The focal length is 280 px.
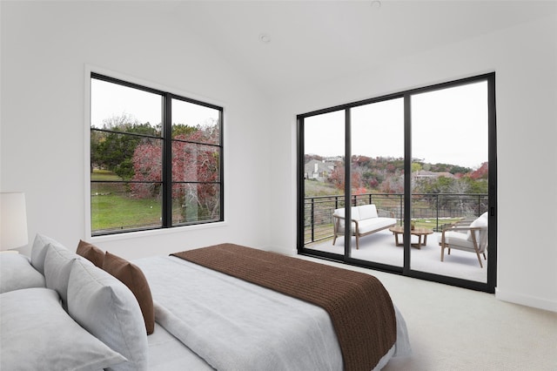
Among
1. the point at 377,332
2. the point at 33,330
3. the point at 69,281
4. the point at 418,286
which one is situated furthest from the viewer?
the point at 418,286

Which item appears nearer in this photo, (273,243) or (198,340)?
(198,340)

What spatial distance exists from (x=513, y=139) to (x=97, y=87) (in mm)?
4365

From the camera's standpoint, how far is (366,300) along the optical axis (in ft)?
5.23

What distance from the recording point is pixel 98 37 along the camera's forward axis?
2.98 m

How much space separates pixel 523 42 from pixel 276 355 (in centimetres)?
356

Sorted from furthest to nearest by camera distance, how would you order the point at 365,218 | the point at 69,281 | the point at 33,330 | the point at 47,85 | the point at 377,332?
1. the point at 365,218
2. the point at 47,85
3. the point at 377,332
4. the point at 69,281
5. the point at 33,330

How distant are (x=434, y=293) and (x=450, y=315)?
532 mm

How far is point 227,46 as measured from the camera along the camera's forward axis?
4.05m

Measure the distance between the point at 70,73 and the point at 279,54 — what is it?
8.26ft

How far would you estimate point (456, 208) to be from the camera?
328 cm

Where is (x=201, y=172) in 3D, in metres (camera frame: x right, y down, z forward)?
(-1.12, -0.18, 4.09)

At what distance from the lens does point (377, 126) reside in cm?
389

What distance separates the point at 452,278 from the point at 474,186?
1.06 metres

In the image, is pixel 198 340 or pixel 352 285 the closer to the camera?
pixel 198 340

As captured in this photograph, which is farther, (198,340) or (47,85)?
(47,85)

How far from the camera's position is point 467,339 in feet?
6.86

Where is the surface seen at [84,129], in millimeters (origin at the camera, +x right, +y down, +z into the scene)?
(-1984, -575, 2889)

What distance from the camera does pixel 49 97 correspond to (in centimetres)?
266

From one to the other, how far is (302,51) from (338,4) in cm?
85

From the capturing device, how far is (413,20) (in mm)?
3004

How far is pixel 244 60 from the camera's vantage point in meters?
4.26

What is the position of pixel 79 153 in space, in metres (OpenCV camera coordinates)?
(-2.02, -0.32, 2.87)
